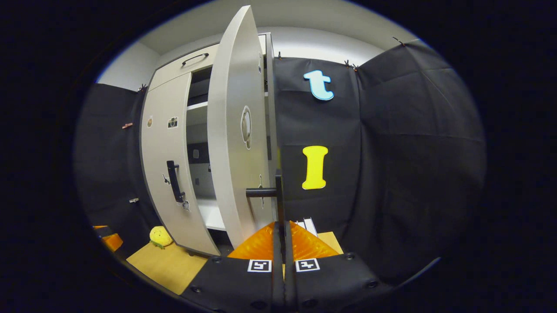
Tell me the distance from the viewpoint to pixel (393, 128). 584 mm
is pixel (387, 214) behind pixel (184, 172) depth-wise Yep
does pixel (159, 160) sit closer to the lens than pixel (219, 153) does Nope
Pixel (332, 154) closer than pixel (275, 262)? Nope
Judging from the image, how far is pixel (184, 172) from pixel (387, 214)? 1030 mm
